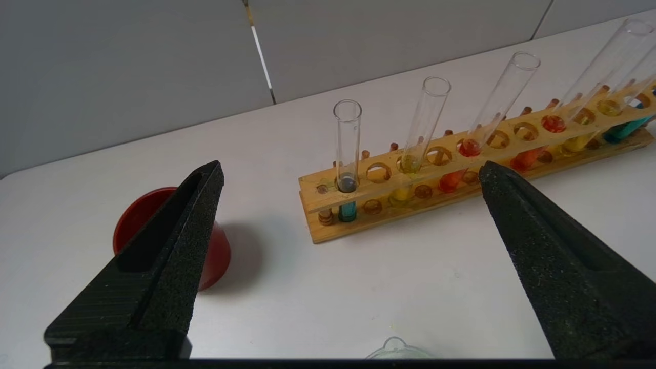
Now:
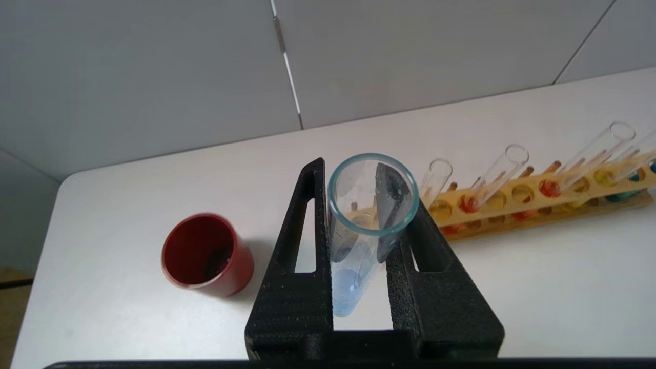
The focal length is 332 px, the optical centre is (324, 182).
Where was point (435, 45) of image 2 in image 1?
out of view
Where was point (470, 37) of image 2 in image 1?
out of view
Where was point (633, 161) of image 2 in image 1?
[633, 88]
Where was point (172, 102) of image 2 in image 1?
[121, 73]
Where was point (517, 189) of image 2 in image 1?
[519, 128]
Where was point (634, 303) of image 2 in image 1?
[653, 245]
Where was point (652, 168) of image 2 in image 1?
[654, 93]
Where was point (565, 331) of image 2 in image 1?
hidden
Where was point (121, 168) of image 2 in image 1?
[68, 163]
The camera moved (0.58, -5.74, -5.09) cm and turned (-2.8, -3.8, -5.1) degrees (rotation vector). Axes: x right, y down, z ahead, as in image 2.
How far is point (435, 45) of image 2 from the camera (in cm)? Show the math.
In image 1: out of view, so can't triangulate
Estimated depth ≈ 41.5 cm
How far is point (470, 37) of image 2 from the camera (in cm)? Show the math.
In image 1: out of view, so can't triangulate
Estimated depth ≈ 41.0 cm
